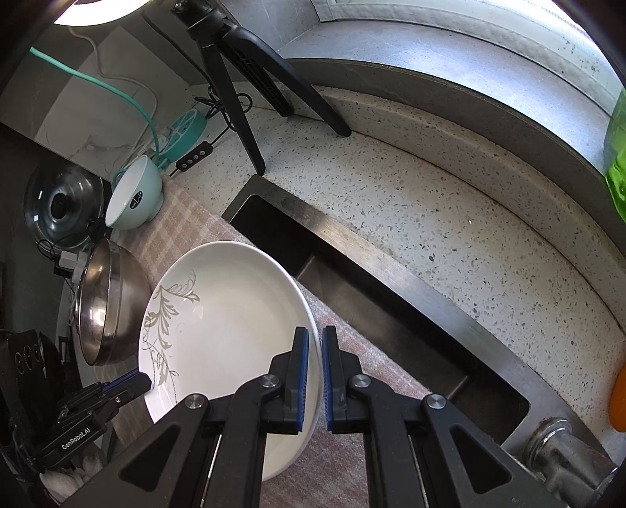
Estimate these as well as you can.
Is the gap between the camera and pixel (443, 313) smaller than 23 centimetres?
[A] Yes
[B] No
A
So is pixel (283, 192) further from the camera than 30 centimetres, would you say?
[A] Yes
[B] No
B
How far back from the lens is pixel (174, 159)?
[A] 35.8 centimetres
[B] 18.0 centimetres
A
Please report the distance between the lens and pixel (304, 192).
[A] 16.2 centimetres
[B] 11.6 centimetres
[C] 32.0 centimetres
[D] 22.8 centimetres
D
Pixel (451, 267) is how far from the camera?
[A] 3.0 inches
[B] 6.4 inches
B
